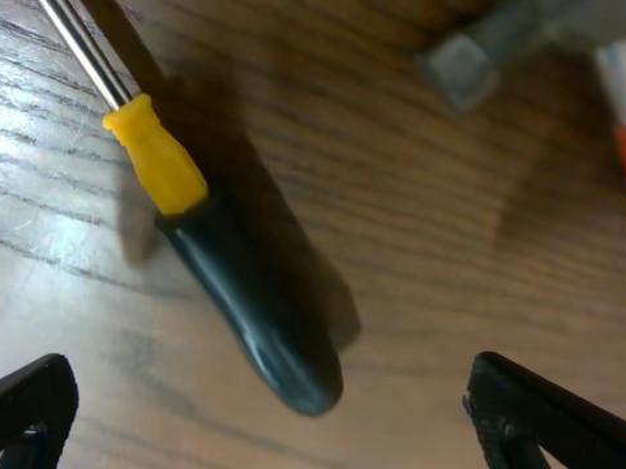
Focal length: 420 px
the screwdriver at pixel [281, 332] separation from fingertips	16 millimetres.
